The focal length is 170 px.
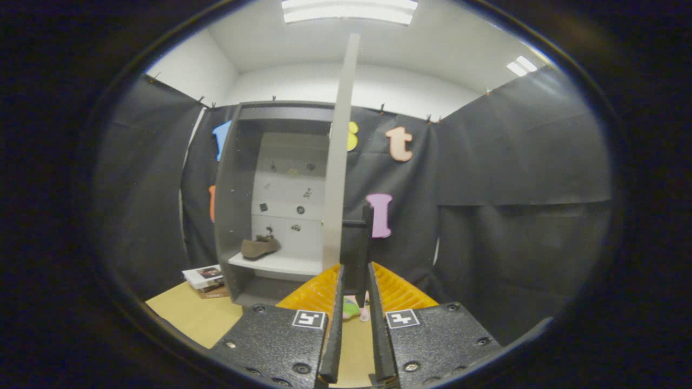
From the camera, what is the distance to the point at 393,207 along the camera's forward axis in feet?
3.618

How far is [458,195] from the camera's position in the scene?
918mm

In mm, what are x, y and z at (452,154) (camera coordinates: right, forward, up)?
(660, 967, 315)

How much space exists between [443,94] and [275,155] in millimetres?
1686

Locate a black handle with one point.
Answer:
[362, 251]

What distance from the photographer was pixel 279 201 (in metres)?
0.730

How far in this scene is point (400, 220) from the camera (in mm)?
1119

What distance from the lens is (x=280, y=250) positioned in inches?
26.62

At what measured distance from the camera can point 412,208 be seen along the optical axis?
110.7 centimetres

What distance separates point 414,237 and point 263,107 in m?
1.171

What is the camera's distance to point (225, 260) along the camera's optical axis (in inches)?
17.42

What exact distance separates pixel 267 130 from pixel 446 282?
142.4 centimetres

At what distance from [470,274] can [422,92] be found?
1.720 meters

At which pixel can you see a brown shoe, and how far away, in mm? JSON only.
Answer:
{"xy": [261, 247], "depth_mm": 544}

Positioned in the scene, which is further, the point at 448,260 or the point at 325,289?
the point at 448,260

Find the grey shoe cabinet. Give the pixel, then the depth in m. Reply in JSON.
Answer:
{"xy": [232, 205], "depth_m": 0.521}

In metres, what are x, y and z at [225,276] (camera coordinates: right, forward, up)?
(-0.440, 0.422, -0.322)

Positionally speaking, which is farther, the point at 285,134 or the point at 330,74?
the point at 330,74

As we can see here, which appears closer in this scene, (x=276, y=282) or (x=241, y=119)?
(x=241, y=119)

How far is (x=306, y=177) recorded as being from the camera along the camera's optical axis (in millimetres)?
763

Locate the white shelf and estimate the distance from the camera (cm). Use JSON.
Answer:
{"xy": [281, 265], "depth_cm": 52.2}
